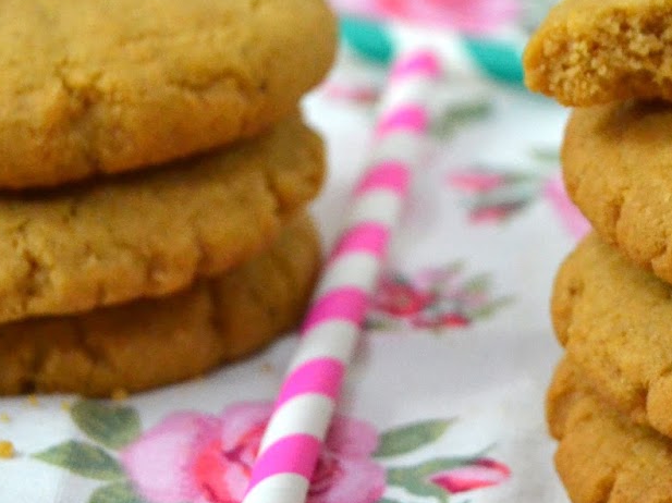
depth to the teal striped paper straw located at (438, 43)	41cm
